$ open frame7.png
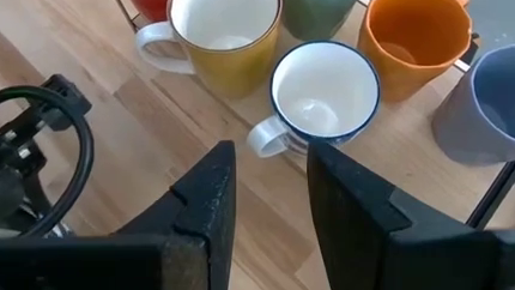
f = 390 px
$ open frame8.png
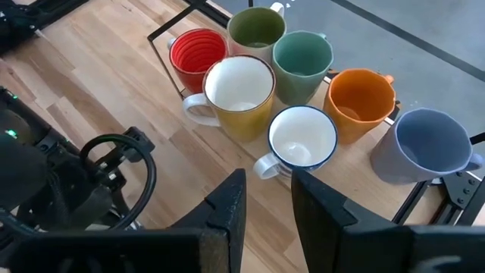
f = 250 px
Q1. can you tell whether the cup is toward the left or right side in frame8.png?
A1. right

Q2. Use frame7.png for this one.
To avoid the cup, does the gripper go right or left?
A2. left

